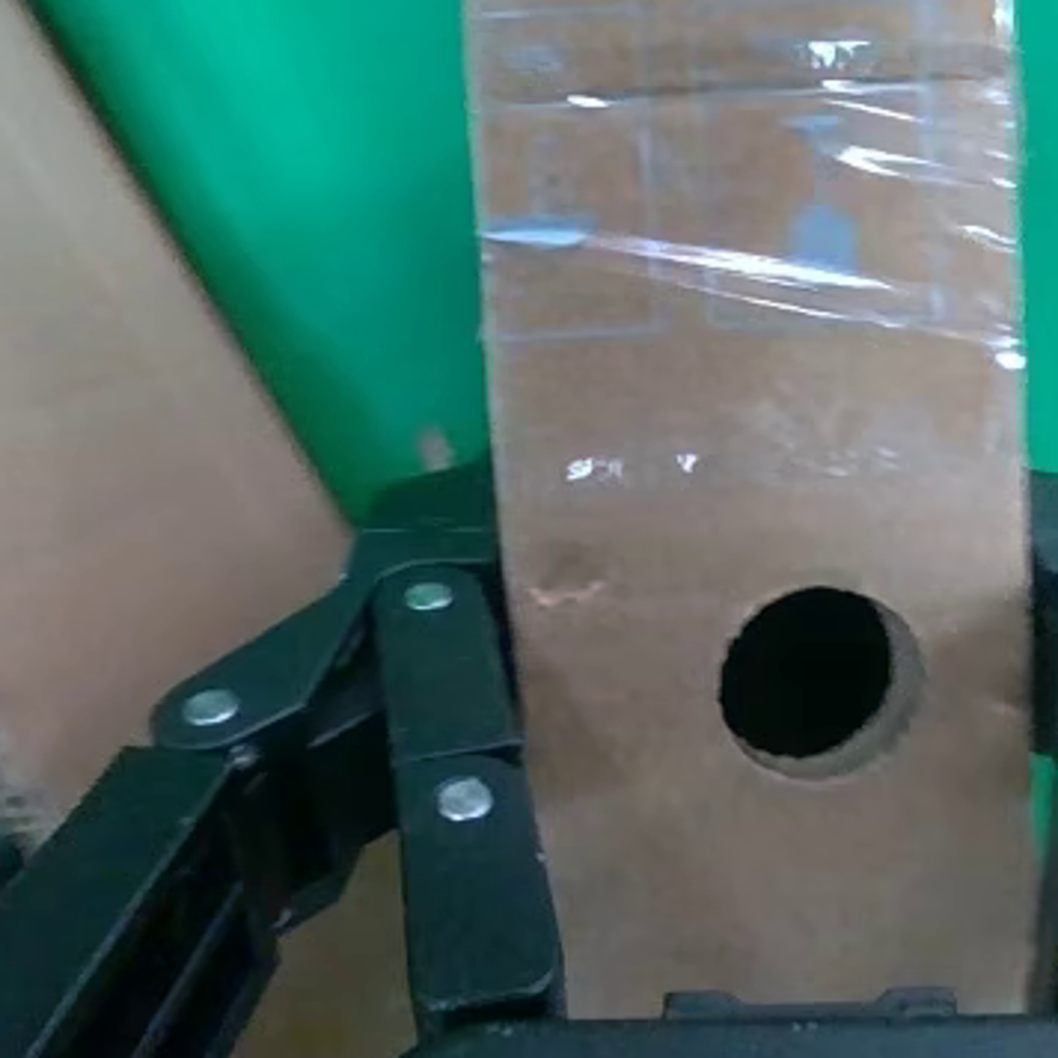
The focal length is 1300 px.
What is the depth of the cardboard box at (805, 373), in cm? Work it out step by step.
True size ≈ 5.1 cm
Edges: (492, 384), (1021, 367)
Apparent size = √((1021 − 492)² + (384 − 367)²) = 529 px
Distance from the camera = focal length × true size ÷ apparent size = 1300 × 5.1 ÷ 529 = 12.5 cm
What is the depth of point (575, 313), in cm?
12.3
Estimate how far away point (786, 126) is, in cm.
12.1
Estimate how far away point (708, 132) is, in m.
0.121
